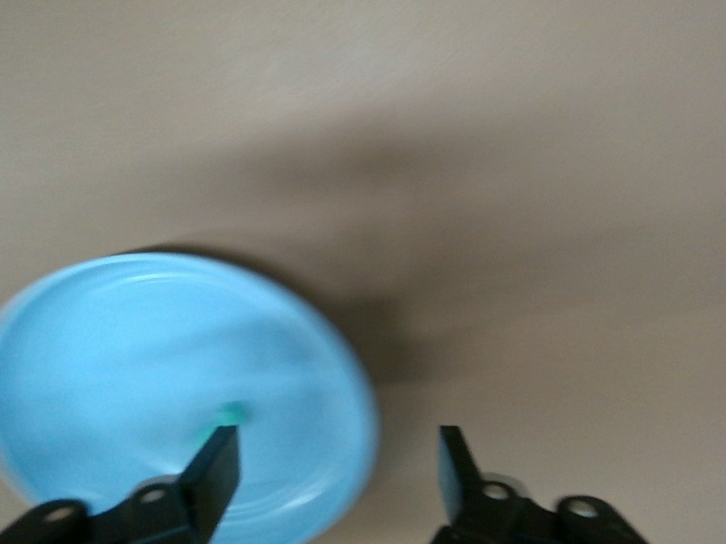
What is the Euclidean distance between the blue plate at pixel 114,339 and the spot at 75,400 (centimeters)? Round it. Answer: 5 cm
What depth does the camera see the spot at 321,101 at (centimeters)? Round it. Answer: 19 cm
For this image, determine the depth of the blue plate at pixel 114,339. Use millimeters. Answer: 229 mm
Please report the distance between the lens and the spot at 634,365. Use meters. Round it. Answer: 0.24 m
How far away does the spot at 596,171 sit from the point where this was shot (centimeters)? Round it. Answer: 21 cm
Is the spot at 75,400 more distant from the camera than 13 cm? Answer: yep
